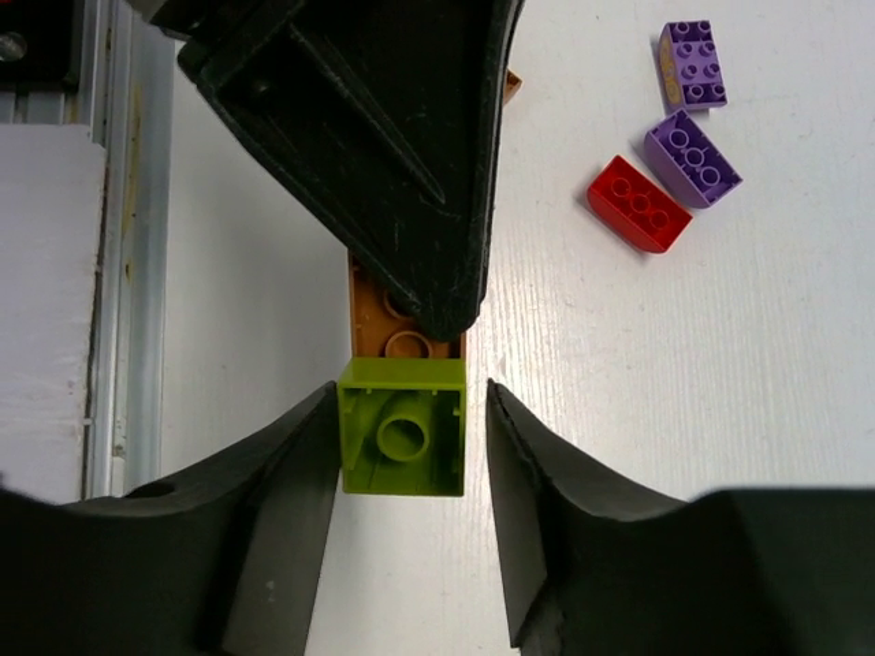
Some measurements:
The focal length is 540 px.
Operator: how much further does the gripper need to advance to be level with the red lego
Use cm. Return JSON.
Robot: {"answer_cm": 20.5}
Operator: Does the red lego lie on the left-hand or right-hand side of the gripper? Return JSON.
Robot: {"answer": "right"}
